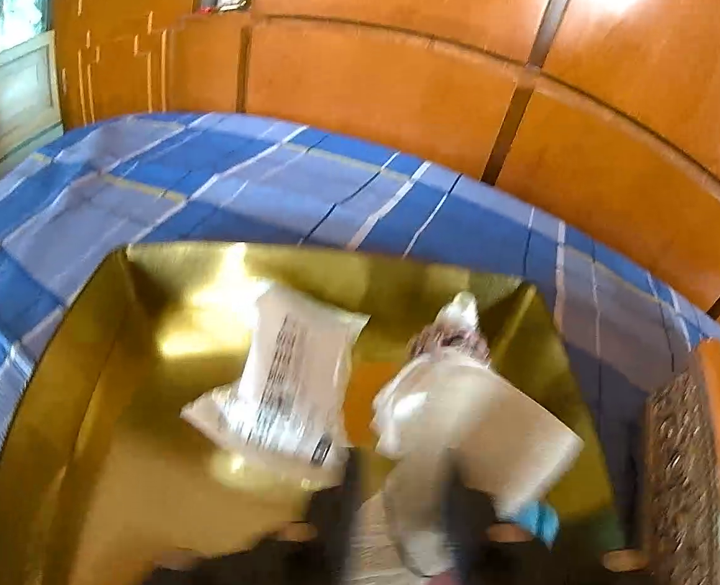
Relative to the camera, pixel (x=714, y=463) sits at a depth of 10.9 centimetres.
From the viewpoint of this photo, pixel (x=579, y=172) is 39.3 centimetres away.
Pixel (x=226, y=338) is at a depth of 23.1 centimetres.
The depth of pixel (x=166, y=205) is 33.6 centimetres.
